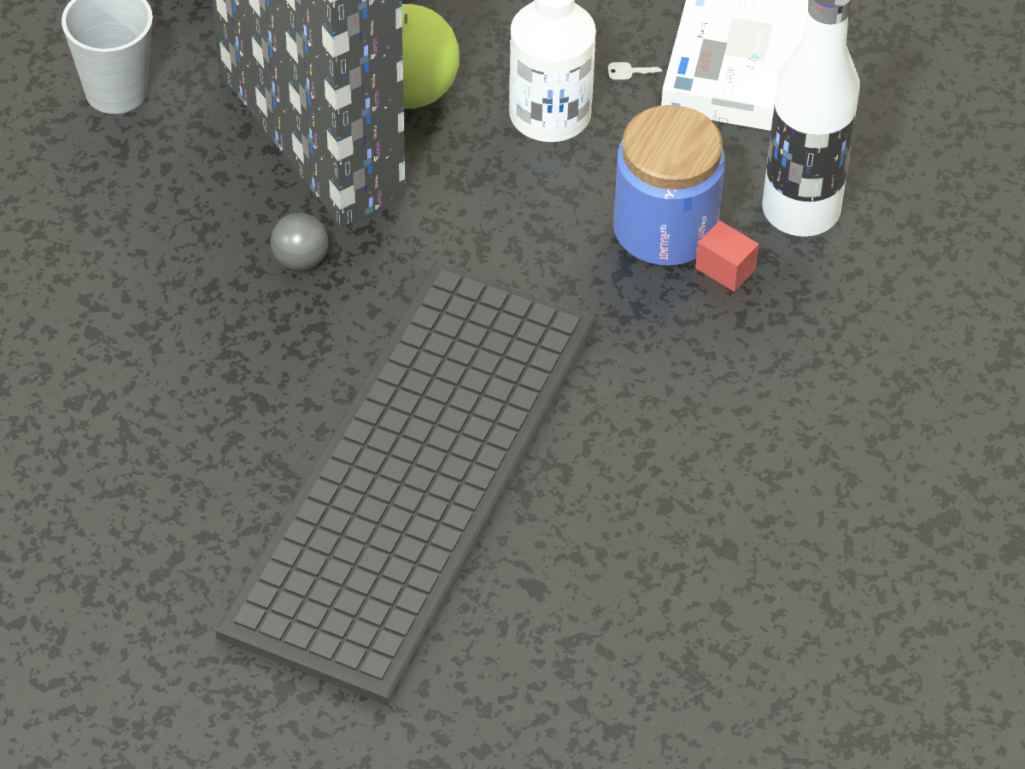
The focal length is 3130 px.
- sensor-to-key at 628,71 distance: 2.5 m
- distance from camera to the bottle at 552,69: 2.4 m
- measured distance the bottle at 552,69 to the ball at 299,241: 0.2 m
